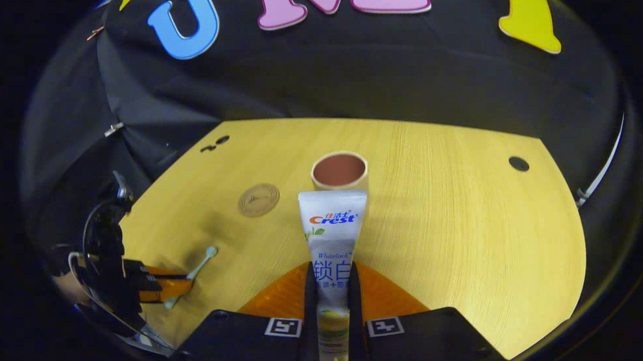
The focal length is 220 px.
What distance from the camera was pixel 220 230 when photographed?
1.202ft

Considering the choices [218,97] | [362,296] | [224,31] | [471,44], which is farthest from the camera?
[218,97]

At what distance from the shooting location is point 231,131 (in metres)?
0.735

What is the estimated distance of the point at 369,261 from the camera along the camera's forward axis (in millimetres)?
268

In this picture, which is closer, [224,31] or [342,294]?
[342,294]

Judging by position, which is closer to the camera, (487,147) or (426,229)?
(426,229)

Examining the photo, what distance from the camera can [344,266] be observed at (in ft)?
0.407

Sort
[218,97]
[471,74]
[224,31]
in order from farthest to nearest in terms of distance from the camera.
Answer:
[218,97]
[224,31]
[471,74]

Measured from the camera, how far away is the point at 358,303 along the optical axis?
9.0cm

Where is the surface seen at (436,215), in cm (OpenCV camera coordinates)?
(18.1, 6.6, 29.5)

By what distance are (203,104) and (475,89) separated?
86.7 cm

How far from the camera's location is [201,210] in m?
0.422

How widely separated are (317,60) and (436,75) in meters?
0.273

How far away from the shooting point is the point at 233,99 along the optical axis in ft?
2.060

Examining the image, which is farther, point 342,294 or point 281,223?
point 281,223

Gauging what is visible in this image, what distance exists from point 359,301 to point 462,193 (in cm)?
31.8

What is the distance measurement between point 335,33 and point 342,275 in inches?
18.45

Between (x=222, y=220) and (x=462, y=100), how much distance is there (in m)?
0.607

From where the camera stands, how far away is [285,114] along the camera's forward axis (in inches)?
25.36

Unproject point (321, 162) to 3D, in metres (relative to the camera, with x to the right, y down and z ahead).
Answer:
(0.000, -0.029, 0.307)

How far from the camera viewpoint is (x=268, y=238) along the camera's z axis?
33.4 cm

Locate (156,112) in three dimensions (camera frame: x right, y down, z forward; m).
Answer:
(-0.728, -0.323, 0.666)

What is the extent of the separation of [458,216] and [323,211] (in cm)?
26.3
